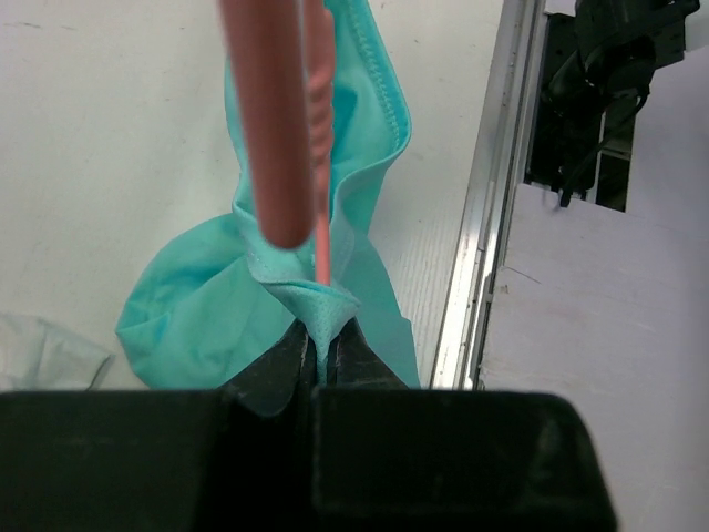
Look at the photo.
1. Tell me the distance from the viewpoint to the spot at pixel (443, 40). Give it in millimeters. Number only.
470
2. Tell me the distance from the viewpoint to the spot at pixel (162, 364). Give it in millimeters. Number only.
363
3. Tell me the distance from the viewpoint to the spot at pixel (180, 320). Give it in millimeters. Number only.
367
4. Tell me the distance from the viewpoint to the spot at pixel (510, 98). Give it in millimeters. Number only.
467
5. Tell me the distance from the viewpoint to the spot at pixel (142, 329). Give it in millimeters. Number only.
369
6. Tell me the distance from the viewpoint to the spot at pixel (672, 17). Give it in millimeters. Number only.
320
